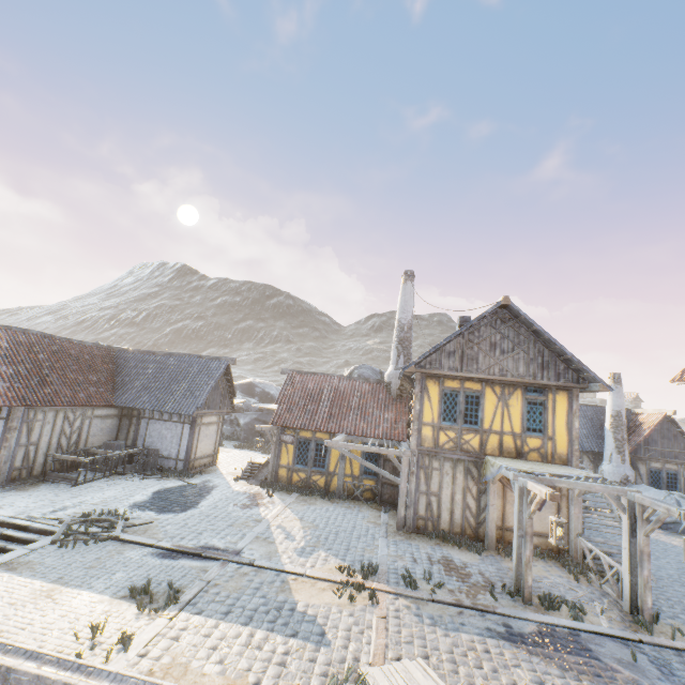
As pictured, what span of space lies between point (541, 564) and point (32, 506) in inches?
654

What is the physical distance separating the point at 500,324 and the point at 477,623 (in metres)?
9.42

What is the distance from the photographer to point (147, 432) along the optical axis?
17.6 m

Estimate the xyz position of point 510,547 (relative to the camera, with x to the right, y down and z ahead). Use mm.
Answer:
(5746, 7032, 11750)

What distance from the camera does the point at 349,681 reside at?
223 inches

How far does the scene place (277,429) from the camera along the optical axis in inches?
665

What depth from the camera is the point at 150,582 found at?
7.40m

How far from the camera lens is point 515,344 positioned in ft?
42.6

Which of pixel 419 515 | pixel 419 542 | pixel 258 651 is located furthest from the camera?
pixel 419 515

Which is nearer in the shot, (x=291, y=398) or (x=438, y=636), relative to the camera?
(x=438, y=636)

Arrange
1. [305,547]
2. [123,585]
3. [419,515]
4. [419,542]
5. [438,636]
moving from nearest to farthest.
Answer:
[438,636] < [123,585] < [305,547] < [419,542] < [419,515]

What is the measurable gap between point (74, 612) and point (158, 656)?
2.24 m

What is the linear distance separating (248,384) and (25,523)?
31.6 metres

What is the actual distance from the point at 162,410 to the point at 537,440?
16.5 m

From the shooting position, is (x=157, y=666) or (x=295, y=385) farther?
(x=295, y=385)

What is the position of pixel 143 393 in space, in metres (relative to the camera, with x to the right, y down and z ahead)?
(-10.25, 2.63, 17.69)

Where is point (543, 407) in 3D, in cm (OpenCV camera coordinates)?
(746, 241, 1273)

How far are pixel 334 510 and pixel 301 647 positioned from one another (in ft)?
26.3

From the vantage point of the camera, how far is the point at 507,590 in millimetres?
9023

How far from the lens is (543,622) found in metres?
7.88

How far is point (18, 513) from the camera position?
10398 millimetres

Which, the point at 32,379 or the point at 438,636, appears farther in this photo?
the point at 32,379

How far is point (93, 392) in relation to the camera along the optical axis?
16.5 m
